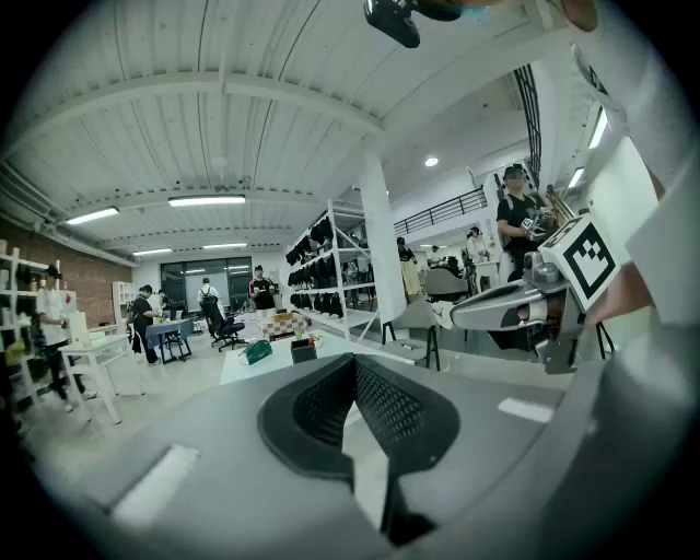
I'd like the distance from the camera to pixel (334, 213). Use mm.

About 1705mm.

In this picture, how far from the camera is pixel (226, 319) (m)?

About 2.859m.

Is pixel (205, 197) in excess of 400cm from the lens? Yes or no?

No.

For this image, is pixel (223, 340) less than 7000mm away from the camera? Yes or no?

Yes.

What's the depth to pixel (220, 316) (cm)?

About 275.3cm.

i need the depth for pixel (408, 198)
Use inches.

About 294.6in.

